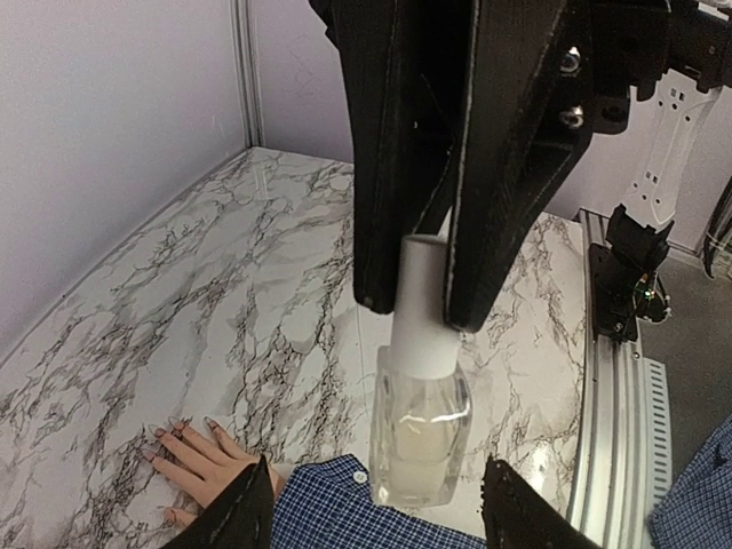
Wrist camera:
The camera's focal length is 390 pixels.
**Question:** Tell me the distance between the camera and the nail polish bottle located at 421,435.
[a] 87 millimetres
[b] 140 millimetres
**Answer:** [a] 87 millimetres

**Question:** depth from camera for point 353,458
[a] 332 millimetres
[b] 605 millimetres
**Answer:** [a] 332 millimetres

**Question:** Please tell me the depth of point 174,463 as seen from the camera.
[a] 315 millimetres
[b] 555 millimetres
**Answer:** [a] 315 millimetres

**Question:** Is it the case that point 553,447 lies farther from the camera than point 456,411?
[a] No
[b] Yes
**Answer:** [b] Yes

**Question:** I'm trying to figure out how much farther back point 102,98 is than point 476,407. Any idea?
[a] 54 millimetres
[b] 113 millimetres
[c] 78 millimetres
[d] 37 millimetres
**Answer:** [c] 78 millimetres

